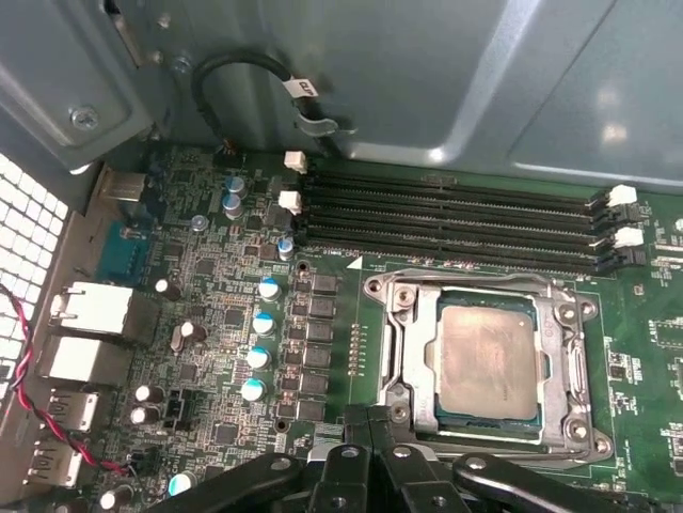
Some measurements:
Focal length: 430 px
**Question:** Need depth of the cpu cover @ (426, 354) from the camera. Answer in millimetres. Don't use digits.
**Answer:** one hundred seventy-one millimetres

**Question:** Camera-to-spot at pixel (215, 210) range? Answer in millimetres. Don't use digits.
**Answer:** one hundred ninety-six millimetres

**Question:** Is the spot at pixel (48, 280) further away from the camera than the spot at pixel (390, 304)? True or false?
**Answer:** false

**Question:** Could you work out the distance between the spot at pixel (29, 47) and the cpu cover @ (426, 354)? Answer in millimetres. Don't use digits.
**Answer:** one hundred sixty-one millimetres

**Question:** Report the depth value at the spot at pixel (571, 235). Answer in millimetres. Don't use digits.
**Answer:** one hundred ninety-three millimetres

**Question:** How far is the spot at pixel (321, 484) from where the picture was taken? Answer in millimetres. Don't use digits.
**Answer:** ninety-five millimetres

